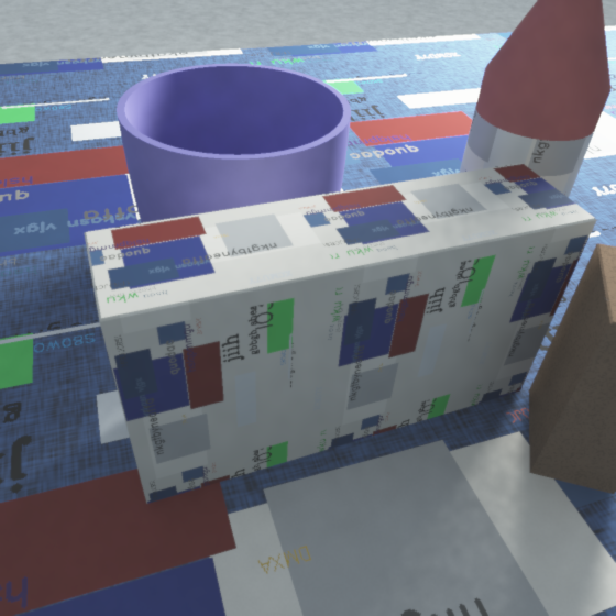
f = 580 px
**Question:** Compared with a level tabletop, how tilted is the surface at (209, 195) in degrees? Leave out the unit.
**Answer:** 89

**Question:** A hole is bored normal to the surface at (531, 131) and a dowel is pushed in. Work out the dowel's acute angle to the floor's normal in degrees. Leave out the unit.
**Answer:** 90

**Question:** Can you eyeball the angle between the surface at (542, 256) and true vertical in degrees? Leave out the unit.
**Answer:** 0

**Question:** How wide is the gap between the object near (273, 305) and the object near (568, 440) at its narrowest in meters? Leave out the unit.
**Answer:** 0.005

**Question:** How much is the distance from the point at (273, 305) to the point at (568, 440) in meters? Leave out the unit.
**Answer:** 0.155

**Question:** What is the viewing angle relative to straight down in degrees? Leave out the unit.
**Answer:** 48

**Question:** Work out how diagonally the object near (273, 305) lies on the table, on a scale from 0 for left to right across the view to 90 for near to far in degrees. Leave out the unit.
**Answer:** 21

